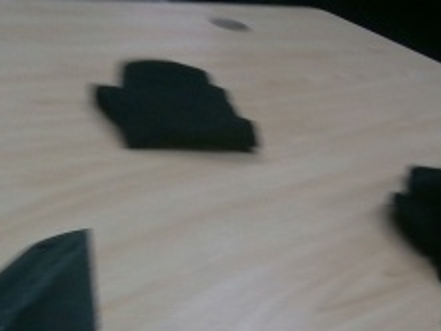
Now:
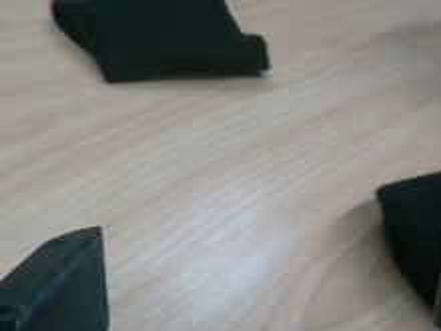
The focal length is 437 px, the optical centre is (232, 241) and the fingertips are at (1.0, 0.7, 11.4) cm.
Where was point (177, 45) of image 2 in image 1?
[184, 122]
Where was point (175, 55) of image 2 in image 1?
[182, 129]
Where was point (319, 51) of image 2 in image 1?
[308, 137]
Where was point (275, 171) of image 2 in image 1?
[253, 225]
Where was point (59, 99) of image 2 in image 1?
[86, 157]
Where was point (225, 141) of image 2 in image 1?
[214, 199]
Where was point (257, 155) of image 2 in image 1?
[241, 211]
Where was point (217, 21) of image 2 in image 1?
[220, 106]
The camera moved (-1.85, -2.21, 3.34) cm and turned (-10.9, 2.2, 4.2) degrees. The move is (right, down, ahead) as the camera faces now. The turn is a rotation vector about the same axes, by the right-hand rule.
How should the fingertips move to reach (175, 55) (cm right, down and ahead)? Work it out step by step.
Match in image 1: (182, 129)
Lens distortion: small
Corrected for the turn = (182, 129) rotated by (10.9, -2.2, -4.2) degrees = (149, 39)
Parallax in x = 149 - 175 = -26 px
Pixels from centre = 149 - 232 = -83 px
Depth = (focal length · move right - pixels from centre · move ahead) / parallax = (437 · (-1.85) - (-83) · 3.34) / (-26) = (-808.45 - (-277.22)) / (-26) = -531.23 / (-26) = 20.4 cm
Right of the camera = (x - centre x) · depth / focal length = (175 - 232) · 20.4 / 437 = -2.7 cm
Down from the camera = (y - centre y) · depth / focal length = (55 - 241) · 20.4 / 437 = -8.7 cm
From the fingertips = (right, down, depth) - fingertips = (-2.7, -8.7, 20.4) - (1.0, 0.7, 11.4) = (-3.7, -9.4, 9.0) cm
If I closed now, would that point be between the fingertips? no
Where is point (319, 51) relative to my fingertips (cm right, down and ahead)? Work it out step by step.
Match in image 1: (308, 137)
Lens distortion: small
Corrected for the turn = (308, 137) rotated by (10.9, -2.2, -4.2) degrees = (284, 40)
Parallax in x = 284 - 319 = -35 px
Pixels from centre = 284 - 232 = 52 px
Depth = (focal length · move right - pixels from centre · move ahead) / parallax = (437 · (-1.85) - 52 · 3.34) / (-35) = (-808.45 - 173.68) / (-35) = -982.13 / (-35) = 28.1 cm
Right of the camera = (x - centre x) · depth / focal length = (319 - 232) · 28.1 / 437 = 5.6 cm
Down from the camera = (y - centre y) · depth / focal length = (51 - 241) · 28.1 / 437 = -12.2 cm
From the fingertips = (right, down, depth) - fingertips = (5.6, -12.2, 28.1) - (1.0, 0.7, 11.4) = (4.6, -12.9, 16.7) cm
If I closed now, would that point be between the fingertips? no
